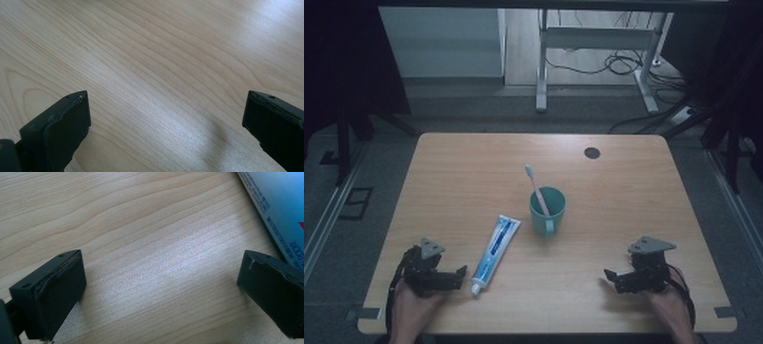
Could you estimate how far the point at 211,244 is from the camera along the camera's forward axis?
110 millimetres

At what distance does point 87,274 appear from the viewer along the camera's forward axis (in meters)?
0.10

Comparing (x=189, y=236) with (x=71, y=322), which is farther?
(x=189, y=236)

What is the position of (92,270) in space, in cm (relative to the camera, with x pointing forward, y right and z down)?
(10.1, -3.8, 0.8)

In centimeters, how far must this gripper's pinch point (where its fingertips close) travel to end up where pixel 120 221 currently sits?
4.8

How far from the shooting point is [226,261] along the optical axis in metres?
0.10

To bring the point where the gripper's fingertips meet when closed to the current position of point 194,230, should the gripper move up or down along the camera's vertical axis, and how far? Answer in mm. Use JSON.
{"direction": "up", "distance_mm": 27}

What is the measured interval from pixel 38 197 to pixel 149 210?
0.295 ft

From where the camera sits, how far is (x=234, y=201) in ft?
0.41

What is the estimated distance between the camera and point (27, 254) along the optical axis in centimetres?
10.5

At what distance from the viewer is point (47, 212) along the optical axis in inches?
4.63

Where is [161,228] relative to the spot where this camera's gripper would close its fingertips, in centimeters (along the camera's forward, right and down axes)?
(0.1, -0.3, -2.8)

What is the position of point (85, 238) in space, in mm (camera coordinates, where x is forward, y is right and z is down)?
(110, -47, -14)

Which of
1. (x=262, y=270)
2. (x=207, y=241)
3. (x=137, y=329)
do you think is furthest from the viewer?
(x=207, y=241)

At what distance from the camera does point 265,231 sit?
114 mm

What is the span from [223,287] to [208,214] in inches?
2.22

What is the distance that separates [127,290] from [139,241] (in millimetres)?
35

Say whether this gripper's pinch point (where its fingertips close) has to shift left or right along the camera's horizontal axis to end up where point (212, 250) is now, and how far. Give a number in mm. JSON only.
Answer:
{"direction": "right", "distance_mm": 32}

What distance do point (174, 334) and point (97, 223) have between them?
9.1cm

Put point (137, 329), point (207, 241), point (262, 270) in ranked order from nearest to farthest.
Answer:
point (262, 270) < point (137, 329) < point (207, 241)

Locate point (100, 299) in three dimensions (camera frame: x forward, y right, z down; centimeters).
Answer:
(9.4, -3.1, 2.6)

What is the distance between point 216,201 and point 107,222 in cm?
8.8

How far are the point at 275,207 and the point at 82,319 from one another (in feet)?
0.45

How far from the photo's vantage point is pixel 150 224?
115mm

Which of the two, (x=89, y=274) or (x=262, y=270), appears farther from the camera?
(x=89, y=274)

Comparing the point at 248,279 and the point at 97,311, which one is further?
the point at 97,311

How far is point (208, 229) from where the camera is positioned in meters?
0.11
